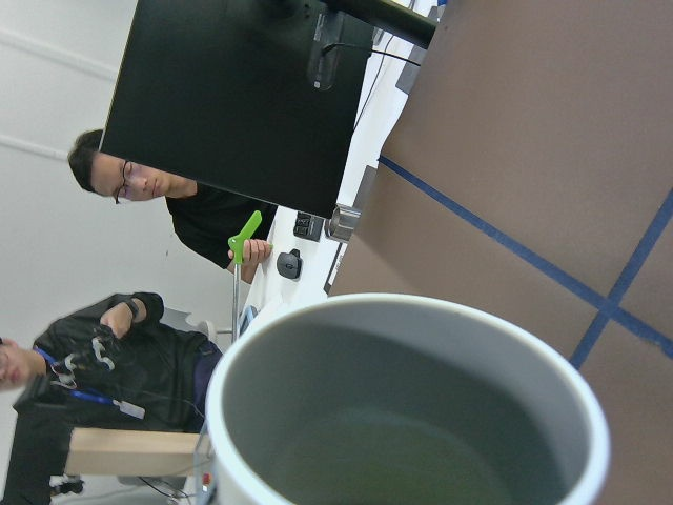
<question>Depth ordering question: the surface at [123, 439] in front of the surface at [489, 281] relative to the camera?
(A) No
(B) Yes</question>
<answer>(A)</answer>
<question>What's the range from the camera to the surface at [87, 338]?
(A) 1.02 metres
(B) 1.70 metres
(C) 2.85 metres
(D) 0.61 metres</question>
<answer>(B)</answer>
<question>Find the depth of the surface at [308, 115].
(A) 0.69 metres
(B) 1.35 metres</question>
<answer>(A)</answer>
<question>the camera and the surface at [565, 394] less than 0.2 metres apart?
(A) No
(B) Yes</question>
<answer>(B)</answer>
<question>Is the surface at [289, 341] more distant from the camera than 0.33 metres?
(A) Yes
(B) No</question>
<answer>(B)</answer>
